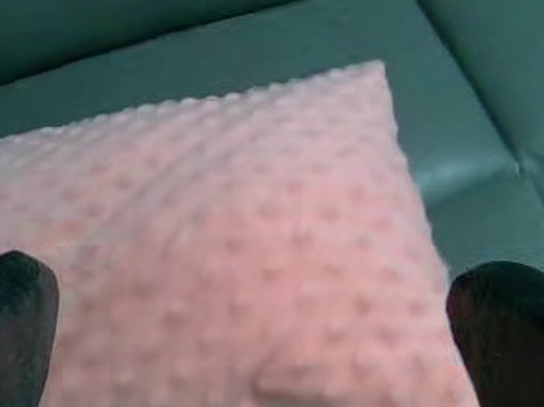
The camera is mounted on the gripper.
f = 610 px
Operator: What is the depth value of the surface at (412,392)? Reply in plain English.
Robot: Looks like 0.263 m.
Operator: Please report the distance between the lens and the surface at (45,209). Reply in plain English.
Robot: I'd estimate 0.310 m.
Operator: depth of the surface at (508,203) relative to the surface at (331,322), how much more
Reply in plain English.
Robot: 0.156 m.
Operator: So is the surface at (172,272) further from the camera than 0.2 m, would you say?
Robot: yes
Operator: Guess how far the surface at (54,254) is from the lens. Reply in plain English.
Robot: It's about 0.290 m away.
